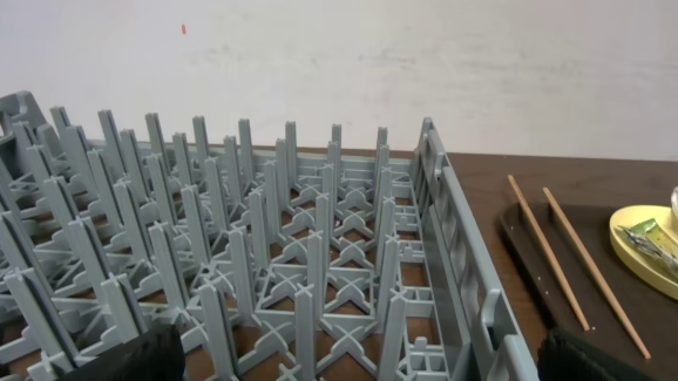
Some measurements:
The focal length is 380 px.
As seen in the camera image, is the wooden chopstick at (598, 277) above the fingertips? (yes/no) Yes.
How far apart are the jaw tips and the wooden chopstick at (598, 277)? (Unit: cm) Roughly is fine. That's about 35 cm.
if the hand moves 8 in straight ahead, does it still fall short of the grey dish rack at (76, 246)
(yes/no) no
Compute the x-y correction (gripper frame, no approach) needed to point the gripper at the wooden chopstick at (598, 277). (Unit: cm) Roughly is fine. The gripper should go 23 cm to the right and 15 cm down.
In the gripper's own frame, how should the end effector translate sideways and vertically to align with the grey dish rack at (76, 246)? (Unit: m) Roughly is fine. The in-plane displacement from the gripper axis to the grey dish rack at (76, 246) amounts to 0.20 m to the left and 0.06 m down.
